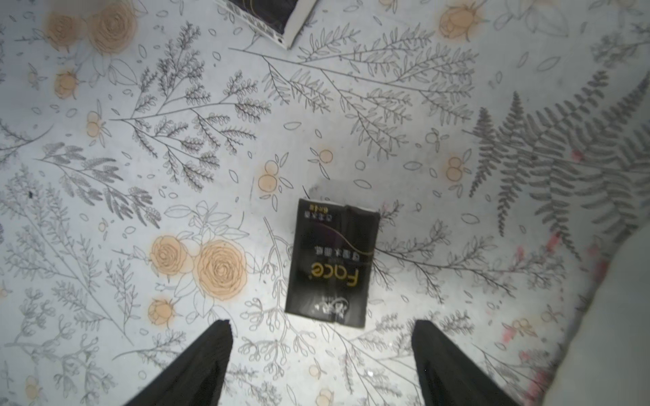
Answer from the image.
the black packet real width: 4.4 centimetres
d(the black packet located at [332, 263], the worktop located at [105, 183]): 17.4 centimetres
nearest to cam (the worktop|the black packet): the black packet
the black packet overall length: 6.2 centimetres
